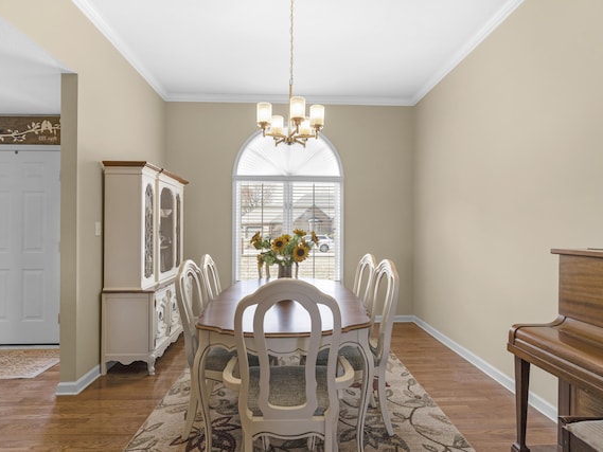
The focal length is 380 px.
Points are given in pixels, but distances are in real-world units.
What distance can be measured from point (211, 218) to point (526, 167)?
11.3ft

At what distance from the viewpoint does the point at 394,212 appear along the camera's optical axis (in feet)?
16.1

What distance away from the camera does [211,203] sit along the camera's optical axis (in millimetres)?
4790

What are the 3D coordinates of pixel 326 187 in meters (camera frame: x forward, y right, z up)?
(4.93, 0.33, 0.49)

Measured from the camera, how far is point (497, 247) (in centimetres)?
305

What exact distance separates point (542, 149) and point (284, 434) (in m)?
2.33

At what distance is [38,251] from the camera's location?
3.93 m

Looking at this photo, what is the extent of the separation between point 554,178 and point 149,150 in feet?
12.4

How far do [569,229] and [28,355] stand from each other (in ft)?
14.9

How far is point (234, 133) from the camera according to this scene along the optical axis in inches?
189

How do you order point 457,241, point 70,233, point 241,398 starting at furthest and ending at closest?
point 457,241 > point 70,233 > point 241,398

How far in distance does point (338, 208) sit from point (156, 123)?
2.42m

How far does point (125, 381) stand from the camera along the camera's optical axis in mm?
3008

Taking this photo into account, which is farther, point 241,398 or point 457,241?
point 457,241

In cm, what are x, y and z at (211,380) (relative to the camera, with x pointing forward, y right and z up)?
(219, -52, -88)

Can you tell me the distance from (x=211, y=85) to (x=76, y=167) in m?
2.16

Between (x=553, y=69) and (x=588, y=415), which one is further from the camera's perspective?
(x=553, y=69)

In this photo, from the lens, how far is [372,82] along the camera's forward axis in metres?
4.36

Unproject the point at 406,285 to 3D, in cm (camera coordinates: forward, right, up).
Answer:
(492, 134, -76)

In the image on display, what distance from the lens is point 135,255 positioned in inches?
125

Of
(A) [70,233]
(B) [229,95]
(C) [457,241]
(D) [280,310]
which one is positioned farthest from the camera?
(B) [229,95]

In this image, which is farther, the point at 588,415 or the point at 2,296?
the point at 2,296

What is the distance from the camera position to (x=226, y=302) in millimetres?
2431
